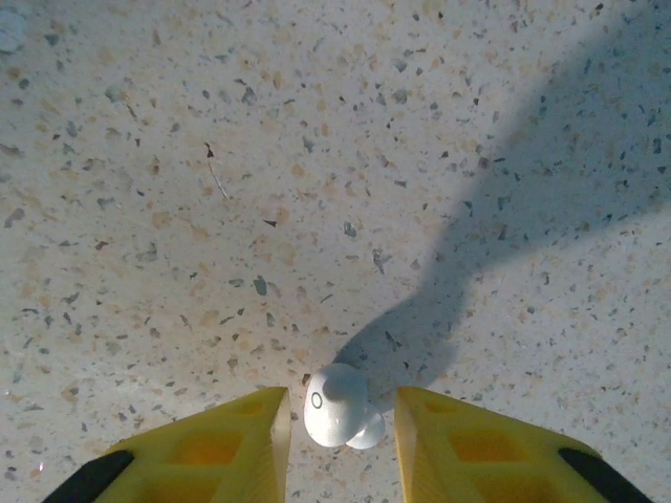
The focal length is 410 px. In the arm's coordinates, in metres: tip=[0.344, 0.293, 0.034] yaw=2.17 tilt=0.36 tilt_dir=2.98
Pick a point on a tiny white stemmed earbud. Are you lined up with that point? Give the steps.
Tiny white stemmed earbud: at (333, 410)
Going straight down, the gripper lands at: (334, 390)
Error right in the image ≈ -0.001 m
Error up in the image ≈ -0.004 m
Image right, in the arm's axes = (cos(yaw), sin(yaw)) = (cos(2.17), sin(2.17)) = (-0.564, 0.826)
Image up, in the arm's axes = (-sin(yaw), cos(yaw)) = (-0.826, -0.564)
Move = error right × image right + error up × image up = -0.001 × (-0.564, 0.826) + (-0.004) × (-0.826, -0.564) = (0.004, 0.001) m
Goal = tip + move = (0.344, 0.293) + (0.004, 0.001) = (0.348, 0.294) m
Distance to move = √(0.004² + 0.001²) = 0.004 m
Lined up (within 0.02 m)? 0.004 < 0.02, so yes
